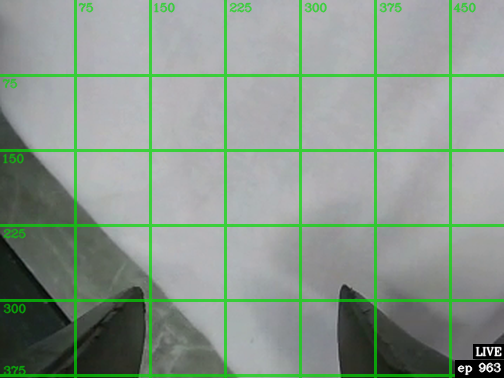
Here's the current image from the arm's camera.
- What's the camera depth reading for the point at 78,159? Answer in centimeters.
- 23.5 cm
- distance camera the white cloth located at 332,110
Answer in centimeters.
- 16.1 cm
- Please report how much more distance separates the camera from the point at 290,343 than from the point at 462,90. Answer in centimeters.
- 3.3 cm
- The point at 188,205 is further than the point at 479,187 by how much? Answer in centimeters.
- 6.2 cm
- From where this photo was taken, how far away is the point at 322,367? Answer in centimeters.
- 16.4 cm
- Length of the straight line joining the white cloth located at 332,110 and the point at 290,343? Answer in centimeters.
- 7.2 cm
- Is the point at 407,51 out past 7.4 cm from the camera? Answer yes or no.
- yes
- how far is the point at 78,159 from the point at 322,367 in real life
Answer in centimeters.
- 13.6 cm
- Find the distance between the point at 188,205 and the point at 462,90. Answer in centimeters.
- 9.8 cm
